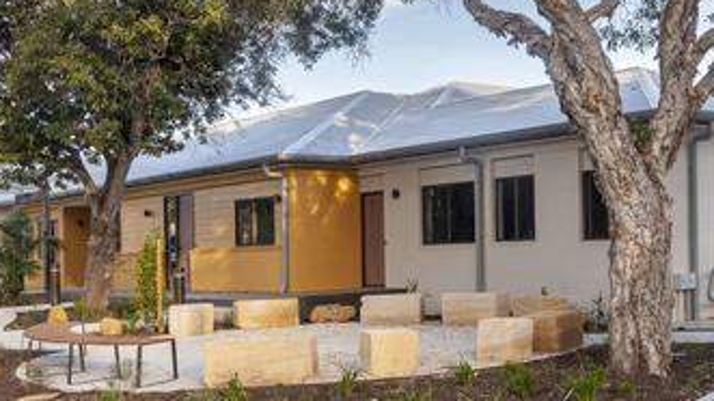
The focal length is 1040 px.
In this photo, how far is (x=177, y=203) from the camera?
24.9 meters

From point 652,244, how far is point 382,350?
9.46ft

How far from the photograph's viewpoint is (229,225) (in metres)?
22.7

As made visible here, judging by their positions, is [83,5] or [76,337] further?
[83,5]

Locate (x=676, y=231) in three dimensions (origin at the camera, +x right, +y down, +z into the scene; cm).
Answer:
(466, 45, 1570)

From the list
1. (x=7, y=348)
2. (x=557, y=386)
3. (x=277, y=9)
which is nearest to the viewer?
(x=557, y=386)

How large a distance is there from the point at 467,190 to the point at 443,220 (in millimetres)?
836

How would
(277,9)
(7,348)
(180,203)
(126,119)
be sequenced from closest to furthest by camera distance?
(277,9) → (7,348) → (126,119) → (180,203)

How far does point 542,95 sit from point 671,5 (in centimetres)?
812

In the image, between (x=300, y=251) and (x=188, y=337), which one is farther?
(x=300, y=251)

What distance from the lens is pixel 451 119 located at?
20.1 metres

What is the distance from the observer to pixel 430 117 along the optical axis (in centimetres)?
2117

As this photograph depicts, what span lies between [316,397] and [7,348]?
675 cm

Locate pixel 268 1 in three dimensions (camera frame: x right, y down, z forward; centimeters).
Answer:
(-104, -234, 1205)

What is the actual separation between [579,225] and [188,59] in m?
6.93

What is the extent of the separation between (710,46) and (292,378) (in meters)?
5.46

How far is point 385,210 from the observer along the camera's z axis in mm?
20365

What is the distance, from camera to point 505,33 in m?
12.0

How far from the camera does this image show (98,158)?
19.2 m

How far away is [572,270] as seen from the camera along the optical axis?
16.7 m

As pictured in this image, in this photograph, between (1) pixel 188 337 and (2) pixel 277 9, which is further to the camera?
(1) pixel 188 337

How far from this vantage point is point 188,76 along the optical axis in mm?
17580

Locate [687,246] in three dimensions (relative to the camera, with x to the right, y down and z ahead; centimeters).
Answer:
(476, 66, 1551)
